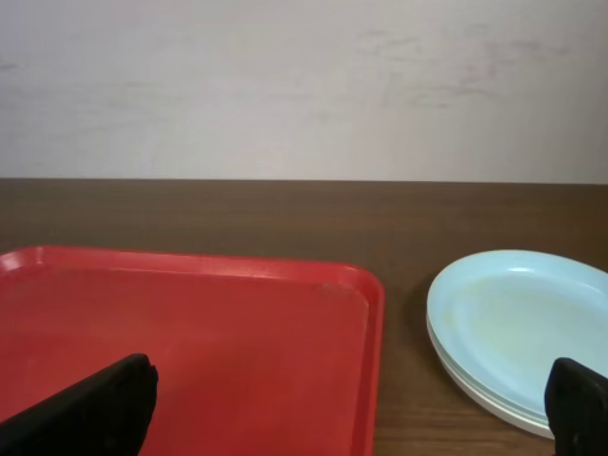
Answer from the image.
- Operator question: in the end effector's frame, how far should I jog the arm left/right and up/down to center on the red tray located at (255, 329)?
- Left by 8 cm, down by 15 cm
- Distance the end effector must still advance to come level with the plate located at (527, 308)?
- 22 cm
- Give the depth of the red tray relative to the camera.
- 35 cm
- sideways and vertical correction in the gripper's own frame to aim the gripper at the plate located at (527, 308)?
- Right by 15 cm, down by 14 cm
